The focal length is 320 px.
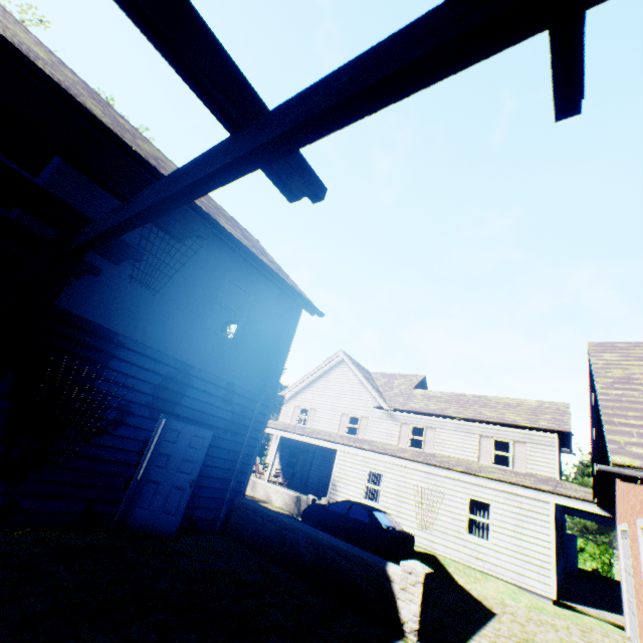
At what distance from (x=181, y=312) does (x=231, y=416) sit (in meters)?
3.07

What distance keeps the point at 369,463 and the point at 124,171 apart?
18288 millimetres

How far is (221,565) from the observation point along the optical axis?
6.09 metres

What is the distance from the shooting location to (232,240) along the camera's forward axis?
841 cm

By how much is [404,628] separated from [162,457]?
558 centimetres

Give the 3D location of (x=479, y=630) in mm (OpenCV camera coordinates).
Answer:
(3864, 7545, 7852)

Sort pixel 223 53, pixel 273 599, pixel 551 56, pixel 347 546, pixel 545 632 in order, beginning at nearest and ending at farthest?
pixel 551 56 < pixel 223 53 < pixel 273 599 < pixel 347 546 < pixel 545 632

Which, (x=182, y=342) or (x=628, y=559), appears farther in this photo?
(x=628, y=559)

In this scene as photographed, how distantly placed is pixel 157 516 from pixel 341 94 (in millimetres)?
8297

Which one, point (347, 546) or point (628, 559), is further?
point (628, 559)

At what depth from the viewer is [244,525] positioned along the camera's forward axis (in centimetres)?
812

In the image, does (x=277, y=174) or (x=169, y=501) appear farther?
(x=169, y=501)

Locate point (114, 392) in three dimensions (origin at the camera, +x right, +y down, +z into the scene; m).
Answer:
(-4.16, 1.42, 6.45)

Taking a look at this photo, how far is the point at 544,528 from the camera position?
12.4 m

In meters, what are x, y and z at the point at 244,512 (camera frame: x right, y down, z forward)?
(-1.98, 4.94, 8.30)

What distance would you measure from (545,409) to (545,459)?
354 centimetres

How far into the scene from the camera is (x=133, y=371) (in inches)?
266

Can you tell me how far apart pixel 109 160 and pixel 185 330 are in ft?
22.3

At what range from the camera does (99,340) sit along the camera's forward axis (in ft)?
20.6

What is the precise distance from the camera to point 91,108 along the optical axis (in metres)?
6.80

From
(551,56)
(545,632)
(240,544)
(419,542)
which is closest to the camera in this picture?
(551,56)

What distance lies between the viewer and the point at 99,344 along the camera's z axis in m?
6.29

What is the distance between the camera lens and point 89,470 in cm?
608
